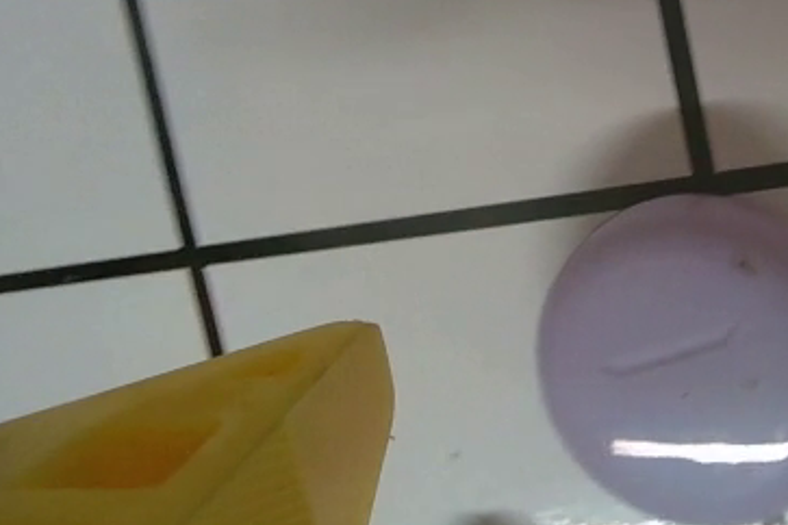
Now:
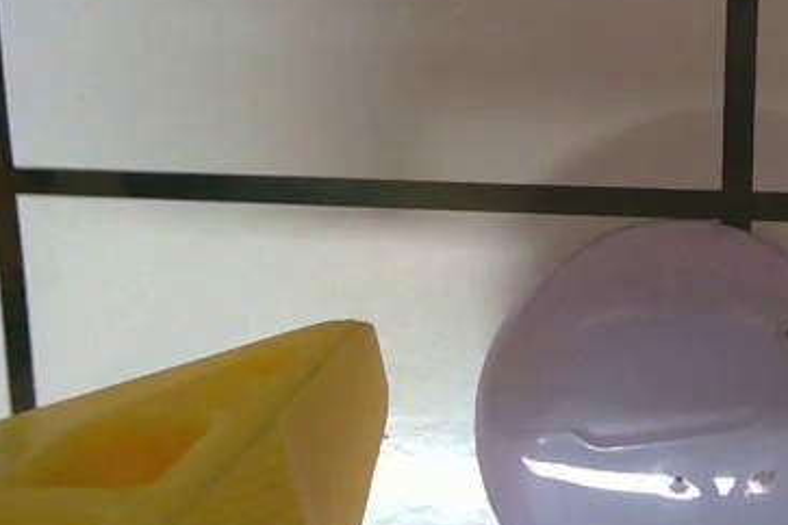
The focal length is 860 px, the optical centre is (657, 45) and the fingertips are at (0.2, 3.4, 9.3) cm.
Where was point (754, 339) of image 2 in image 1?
[711, 274]
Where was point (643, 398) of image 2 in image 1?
[637, 336]
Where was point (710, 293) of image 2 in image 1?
[673, 246]
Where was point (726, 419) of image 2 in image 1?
[702, 343]
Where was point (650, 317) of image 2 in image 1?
[629, 273]
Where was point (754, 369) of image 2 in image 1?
[719, 299]
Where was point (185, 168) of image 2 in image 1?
[311, 226]
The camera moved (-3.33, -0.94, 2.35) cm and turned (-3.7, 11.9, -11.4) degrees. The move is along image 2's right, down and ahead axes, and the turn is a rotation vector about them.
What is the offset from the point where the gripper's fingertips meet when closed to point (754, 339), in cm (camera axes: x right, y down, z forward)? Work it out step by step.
Match in image 1: (711, 274)
Lens distortion: small
With the camera's turn undone = (711, 274) rotated by (3.7, -11.9, 11.4) degrees = (492, 207)
Shift in x = 492 - 754 = -262 px
Pixels from centre = 492 - 657 = -165 px
Depth = (focal length * move right - pixels from centre * move ahead) / shift = (860 * (-3.33) - (-165) * 2.35) / (-262) = (-2863.8 - (-387.75)) / (-262) = -2476.05 / (-262) = 9.5 cm
Right of the camera = (x - centre x) * depth / focal length = (754 - 657) * 9.5 / 860 = 1.1 cm
Down from the camera = (y - centre y) * depth / focal length = (339 - 45) * 9.5 / 860 = 3.2 cm
From the fingertips = (right, down, depth) - fingertips = (1.1, 3.2, 9.5) - (0.2, 3.4, 9.3) = (0.9, -0.2, 0.2) cm
Would closing now pinch that exact spot? yes
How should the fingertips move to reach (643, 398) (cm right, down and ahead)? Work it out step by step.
Match in image 1: (637, 336)
Lens distortion: small
With the camera's turn undone = (637, 336) rotated by (3.7, -11.9, 11.4) degrees = (405, 256)
Shift in x = 405 - 643 = -238 px
Pixels from centre = 405 - 657 = -252 px
Depth = (focal length * move right - pixels from centre * move ahead) / shift = (860 * (-3.33) - (-252) * 2.35) / (-238) = (-2863.8 - (-592.2)) / (-238) = -2271.6 / (-238) = 9.5 cm
Right of the camera = (x - centre x) * depth / focal length = (643 - 657) * 9.5 / 860 = -0.2 cm
Down from the camera = (y - centre y) * depth / focal length = (398 - 45) * 9.5 / 860 = 3.9 cm
From the fingertips = (right, down, depth) - fingertips = (-0.2, 3.9, 9.5) - (0.2, 3.4, 9.3) = (-0.4, 0.5, 0.2) cm
Would closing now pinch that exact spot? yes
